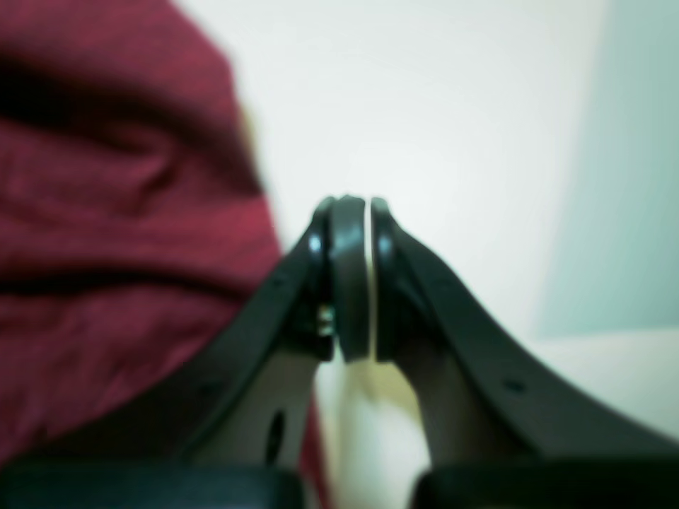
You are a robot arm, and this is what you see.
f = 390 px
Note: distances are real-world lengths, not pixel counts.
Point (158, 209) and point (425, 380) are 9.3 centimetres apart.
Between point (114, 305) and point (165, 182), the distance is 3.9 centimetres.
In this image, the depth of point (165, 182) is roughly 12.3 centimetres.
The distance of point (521, 283) from point (294, 271) is about 11.6 centimetres.
Measured from the camera, point (425, 380) is 8.1 centimetres away.
Point (521, 283) has a depth from the camera of 16.3 centimetres.
From where the picture was taken, point (158, 209) is about 12.2 centimetres away.
Comparing how far point (114, 305) and point (294, 271) are from the camera, the nearer is point (294, 271).
